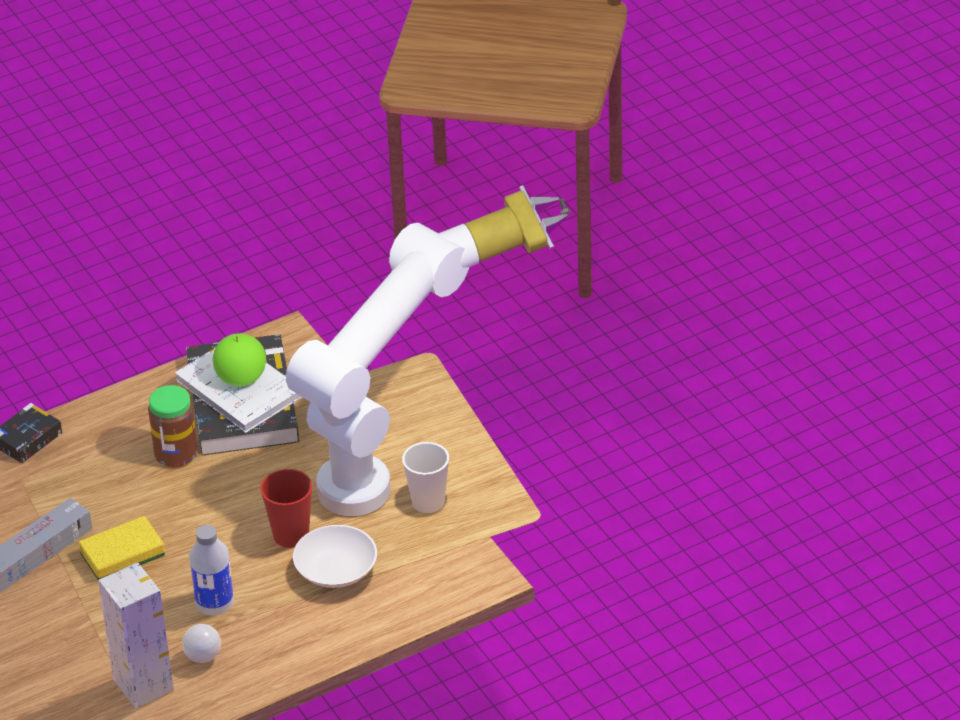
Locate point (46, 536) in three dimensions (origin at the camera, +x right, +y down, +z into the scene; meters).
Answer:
(-0.655, 0.267, 5.141)

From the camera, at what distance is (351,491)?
17.054 feet

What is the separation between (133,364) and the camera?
6.83 metres

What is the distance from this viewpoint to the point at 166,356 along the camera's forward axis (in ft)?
22.47

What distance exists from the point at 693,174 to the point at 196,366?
6.812 ft

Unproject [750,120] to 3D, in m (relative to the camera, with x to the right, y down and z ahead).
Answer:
(0.585, -0.518, 7.360)

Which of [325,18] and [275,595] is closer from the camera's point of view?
[275,595]

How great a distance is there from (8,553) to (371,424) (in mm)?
579

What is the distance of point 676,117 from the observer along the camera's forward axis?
24.202 feet

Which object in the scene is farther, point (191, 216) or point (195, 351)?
point (191, 216)

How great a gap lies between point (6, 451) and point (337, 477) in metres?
0.55

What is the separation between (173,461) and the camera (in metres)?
5.29

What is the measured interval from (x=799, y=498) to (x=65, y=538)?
180.7 cm

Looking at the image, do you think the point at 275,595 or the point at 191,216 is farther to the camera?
the point at 191,216

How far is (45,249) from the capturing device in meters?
7.11

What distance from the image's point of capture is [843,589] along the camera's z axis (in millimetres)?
6299

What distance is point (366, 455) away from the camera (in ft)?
16.86
